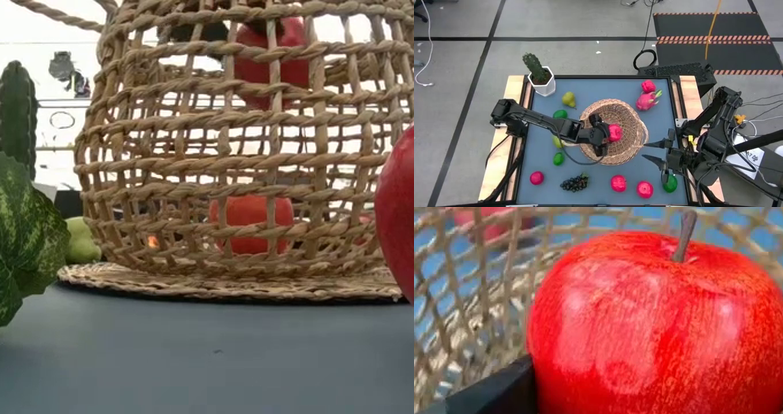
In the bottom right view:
Input: Checking: how far is the apple near (661, 360) from my camera right now? Tell me briefly.
Output: It's roughly 0.084 metres from the lens.
